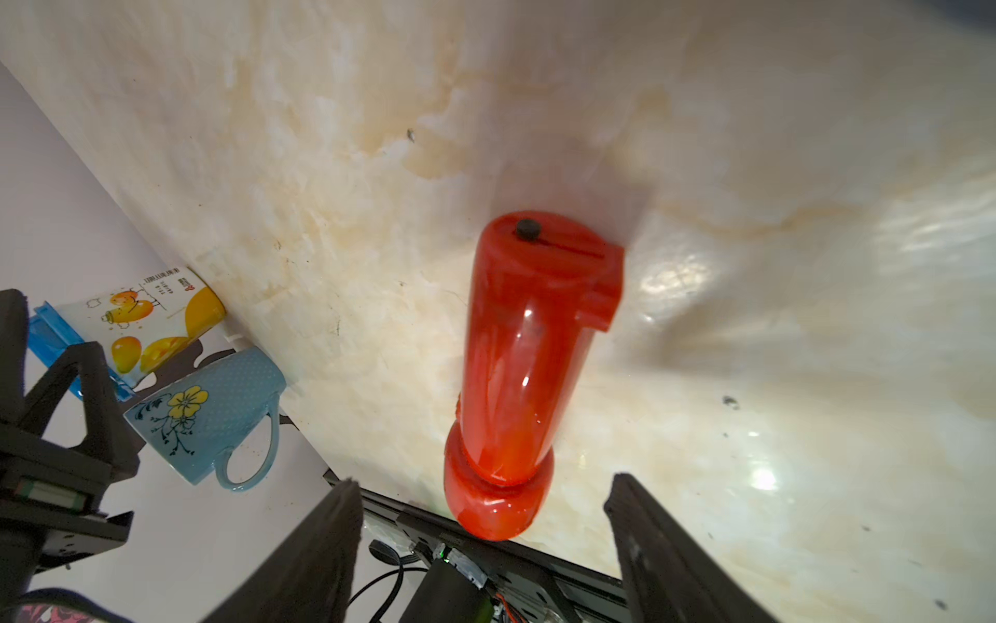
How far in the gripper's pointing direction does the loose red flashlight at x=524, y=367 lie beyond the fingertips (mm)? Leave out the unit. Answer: 6
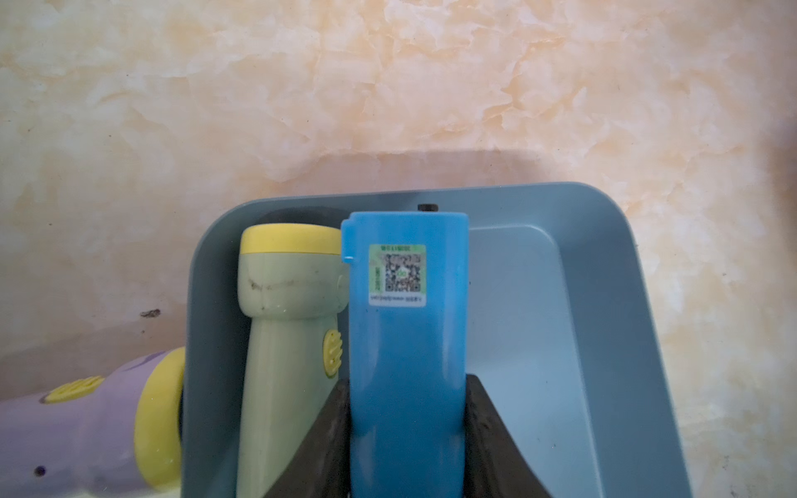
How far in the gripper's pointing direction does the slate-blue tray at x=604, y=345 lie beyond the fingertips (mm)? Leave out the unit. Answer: 40
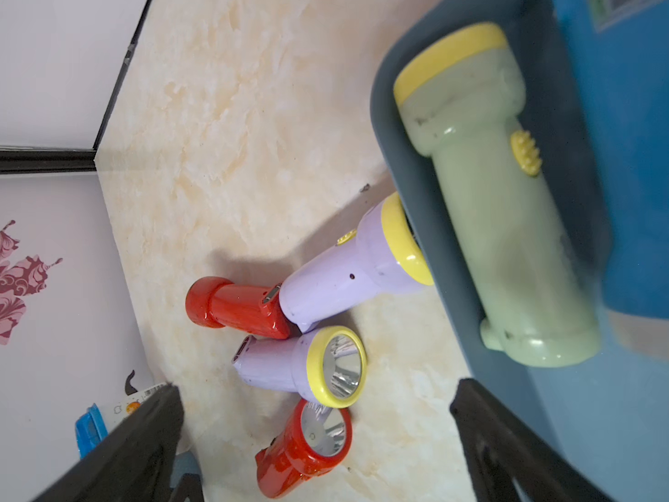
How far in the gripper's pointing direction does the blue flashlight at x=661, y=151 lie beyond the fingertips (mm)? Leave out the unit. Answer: 25
